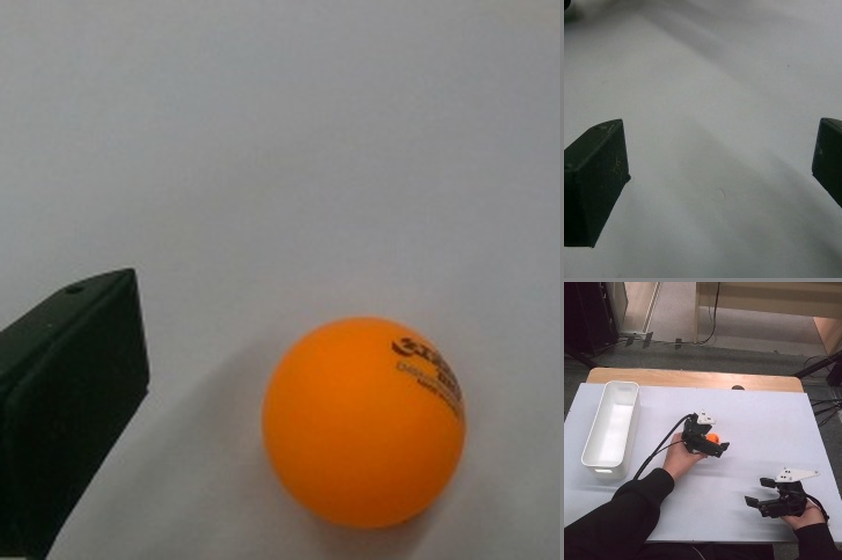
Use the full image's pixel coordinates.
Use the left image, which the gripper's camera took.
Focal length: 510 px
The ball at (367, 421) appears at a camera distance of 9 cm.
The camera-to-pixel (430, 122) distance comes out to 18 cm.
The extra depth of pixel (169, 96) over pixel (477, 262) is 4 cm.
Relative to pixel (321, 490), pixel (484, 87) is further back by 10 cm.
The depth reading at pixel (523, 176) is 17 cm.
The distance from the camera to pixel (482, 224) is 15 cm.
